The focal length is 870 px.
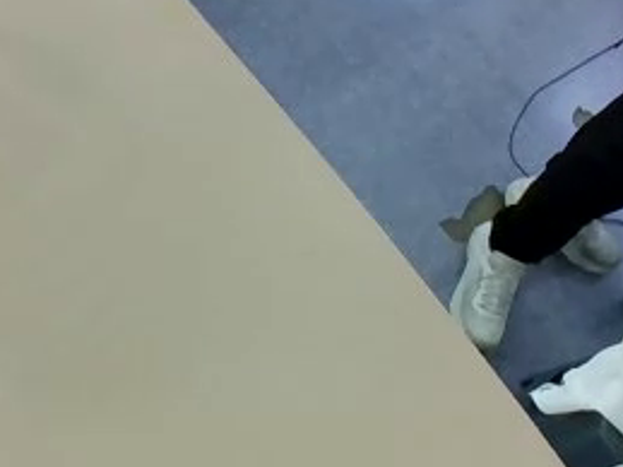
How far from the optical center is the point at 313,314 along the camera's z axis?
0.743 meters

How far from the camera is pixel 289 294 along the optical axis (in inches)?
29.27

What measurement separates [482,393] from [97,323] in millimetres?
341

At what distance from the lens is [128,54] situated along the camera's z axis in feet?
2.645

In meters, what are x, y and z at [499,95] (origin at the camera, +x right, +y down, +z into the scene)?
(0.476, -0.355, 2.165)

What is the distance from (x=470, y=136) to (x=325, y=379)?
144.8cm

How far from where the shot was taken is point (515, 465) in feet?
2.423

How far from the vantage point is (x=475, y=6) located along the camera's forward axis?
7.529 ft

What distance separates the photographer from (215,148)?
78.8cm

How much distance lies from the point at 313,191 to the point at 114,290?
20.9cm

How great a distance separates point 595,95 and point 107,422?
6.419ft

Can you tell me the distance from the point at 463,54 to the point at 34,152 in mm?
1637

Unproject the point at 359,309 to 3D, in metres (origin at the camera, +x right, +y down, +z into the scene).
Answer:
(0.042, 0.065, 0.758)

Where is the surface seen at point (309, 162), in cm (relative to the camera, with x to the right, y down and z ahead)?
(-0.1, -6.6, 81.2)

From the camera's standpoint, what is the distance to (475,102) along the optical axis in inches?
83.75

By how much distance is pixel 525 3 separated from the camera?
236.6cm

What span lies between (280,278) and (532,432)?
267 millimetres

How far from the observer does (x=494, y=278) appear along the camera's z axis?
1791 millimetres
